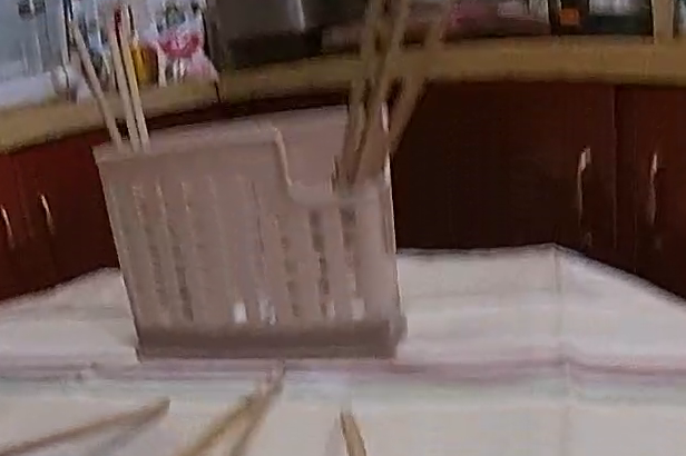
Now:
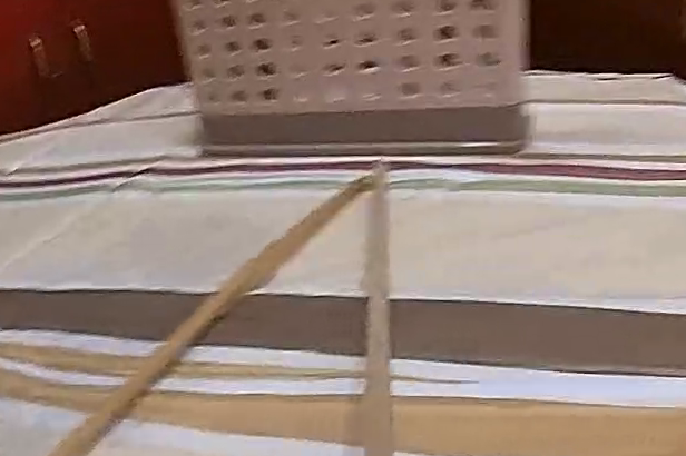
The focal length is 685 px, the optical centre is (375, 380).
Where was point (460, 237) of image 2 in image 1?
[317, 443]
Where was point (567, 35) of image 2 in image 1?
[479, 206]
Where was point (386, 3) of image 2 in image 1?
[273, 241]
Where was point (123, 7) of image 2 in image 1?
[81, 184]
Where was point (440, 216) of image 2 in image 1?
[306, 424]
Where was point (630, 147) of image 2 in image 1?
[479, 346]
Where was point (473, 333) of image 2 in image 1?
out of view
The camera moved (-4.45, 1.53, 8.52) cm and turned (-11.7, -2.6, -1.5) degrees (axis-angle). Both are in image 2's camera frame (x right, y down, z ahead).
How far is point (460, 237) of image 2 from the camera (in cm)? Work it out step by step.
Match in image 1: (317, 443)
Lens distortion: small
Without the rotation = (317, 443) rotated by (11.7, 2.6, 1.5) degrees = (348, 301)
Shift in x = 348 − 460 = -112 px
Pixels from centre = 348 − 375 = -27 px
Depth = (focal length × move right − pixels from centre × move ahead) / shift = (685 × (-4.45) − (-27) × 8.52) / (-112) = (-3048.25 − (-230.04)) / (-112) = -2818.21 / (-112) = 25.2 cm
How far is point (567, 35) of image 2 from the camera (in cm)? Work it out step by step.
Match in image 1: (479, 206)
Lens distortion: too large to triangulate
Estimated depth ≈ 66.2 cm
